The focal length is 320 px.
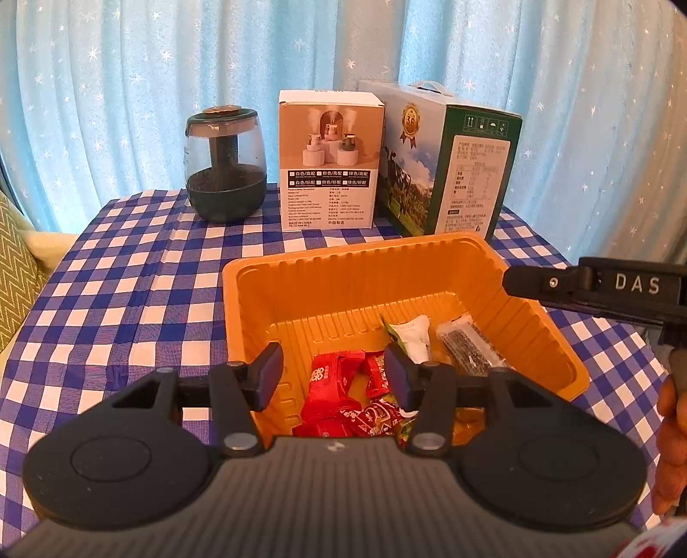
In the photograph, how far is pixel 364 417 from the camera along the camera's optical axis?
0.712 feet

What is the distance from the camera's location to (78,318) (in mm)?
287

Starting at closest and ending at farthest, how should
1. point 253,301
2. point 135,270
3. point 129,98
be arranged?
point 253,301
point 135,270
point 129,98

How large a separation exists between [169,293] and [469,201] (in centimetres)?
38.9

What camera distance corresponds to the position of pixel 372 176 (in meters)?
0.425

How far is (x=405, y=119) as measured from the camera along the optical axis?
38.7cm

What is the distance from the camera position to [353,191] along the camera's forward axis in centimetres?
43.5

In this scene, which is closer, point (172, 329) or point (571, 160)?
point (172, 329)

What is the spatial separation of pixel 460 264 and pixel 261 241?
10.24 inches

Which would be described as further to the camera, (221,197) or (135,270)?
(221,197)

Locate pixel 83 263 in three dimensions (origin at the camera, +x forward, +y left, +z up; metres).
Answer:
(0.368, 0.372, 0.013)

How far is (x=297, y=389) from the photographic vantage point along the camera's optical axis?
260 millimetres

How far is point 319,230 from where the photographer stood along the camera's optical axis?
1.523 feet

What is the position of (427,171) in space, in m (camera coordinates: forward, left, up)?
(0.366, -0.112, 0.122)

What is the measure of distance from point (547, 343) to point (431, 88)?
0.375m

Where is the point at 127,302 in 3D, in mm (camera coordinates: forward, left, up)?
(318, 243, -36)

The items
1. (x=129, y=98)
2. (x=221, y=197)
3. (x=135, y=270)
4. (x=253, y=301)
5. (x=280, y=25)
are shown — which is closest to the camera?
(x=253, y=301)

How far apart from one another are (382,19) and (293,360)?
1.872ft

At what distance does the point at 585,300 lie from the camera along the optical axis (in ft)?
0.347

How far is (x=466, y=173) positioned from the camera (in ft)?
1.175

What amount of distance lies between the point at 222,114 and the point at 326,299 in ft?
0.988

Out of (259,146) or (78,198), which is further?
(78,198)

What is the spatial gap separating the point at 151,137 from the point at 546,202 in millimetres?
1064
